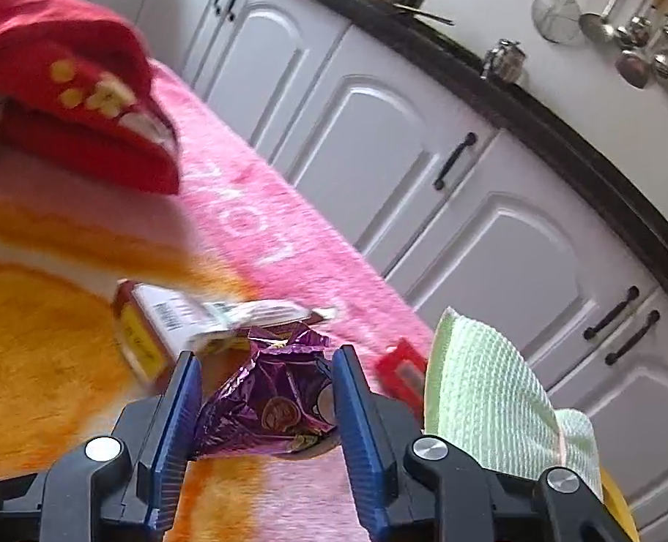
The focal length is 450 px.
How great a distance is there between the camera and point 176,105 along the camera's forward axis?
445mm

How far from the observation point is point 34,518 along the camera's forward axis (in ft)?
0.193

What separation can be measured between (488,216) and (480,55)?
2.436 ft

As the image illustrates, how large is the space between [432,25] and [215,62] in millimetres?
713

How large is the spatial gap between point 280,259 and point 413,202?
58.4cm

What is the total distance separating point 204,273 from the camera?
28.9cm

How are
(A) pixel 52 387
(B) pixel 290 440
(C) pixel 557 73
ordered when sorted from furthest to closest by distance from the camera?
(C) pixel 557 73 > (A) pixel 52 387 > (B) pixel 290 440

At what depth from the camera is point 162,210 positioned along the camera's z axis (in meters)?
0.308

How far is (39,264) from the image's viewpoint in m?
0.214

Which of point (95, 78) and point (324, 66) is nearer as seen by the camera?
point (95, 78)

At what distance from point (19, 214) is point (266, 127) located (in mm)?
905

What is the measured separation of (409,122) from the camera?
2.787 feet

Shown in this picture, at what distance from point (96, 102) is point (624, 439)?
3.046ft

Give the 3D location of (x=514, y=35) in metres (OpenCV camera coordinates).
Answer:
(0.579, -0.701, 1.167)

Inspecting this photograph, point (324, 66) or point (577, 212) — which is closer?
point (577, 212)

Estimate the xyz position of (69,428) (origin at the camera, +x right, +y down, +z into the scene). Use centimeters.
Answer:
(-11.5, 7.3, 16.7)

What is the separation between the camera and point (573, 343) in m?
0.730

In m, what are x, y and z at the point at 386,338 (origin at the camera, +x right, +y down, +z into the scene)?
(0.042, 0.053, 0.352)

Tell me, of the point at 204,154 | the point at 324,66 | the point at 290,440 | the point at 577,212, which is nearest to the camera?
the point at 290,440

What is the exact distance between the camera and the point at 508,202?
766 mm

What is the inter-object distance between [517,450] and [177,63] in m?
1.404

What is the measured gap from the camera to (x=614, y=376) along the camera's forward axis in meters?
0.684
